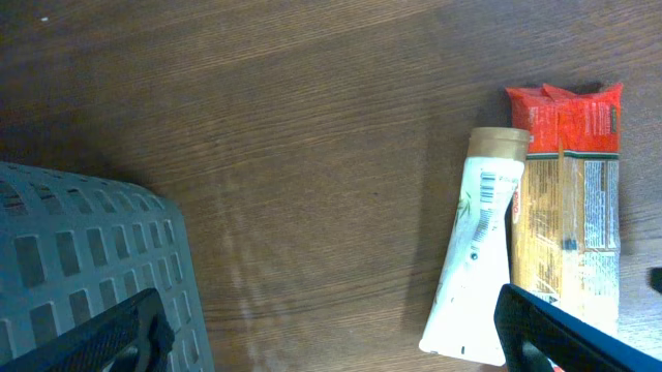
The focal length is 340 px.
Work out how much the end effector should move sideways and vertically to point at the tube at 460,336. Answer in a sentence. Adjust 11.9 cm right and 18.7 cm down.
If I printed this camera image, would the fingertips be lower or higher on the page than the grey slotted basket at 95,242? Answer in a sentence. The fingertips are lower in the camera image.
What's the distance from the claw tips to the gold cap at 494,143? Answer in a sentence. The gold cap at 494,143 is 24.5 cm away.
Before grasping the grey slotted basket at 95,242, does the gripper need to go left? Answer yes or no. Yes.
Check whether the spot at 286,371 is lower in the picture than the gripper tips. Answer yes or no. Yes.
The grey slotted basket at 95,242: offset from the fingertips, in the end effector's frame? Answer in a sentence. Go 15.5 cm left, 5.6 cm down and 10.9 cm forward.
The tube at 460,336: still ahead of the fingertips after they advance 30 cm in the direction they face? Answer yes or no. No.
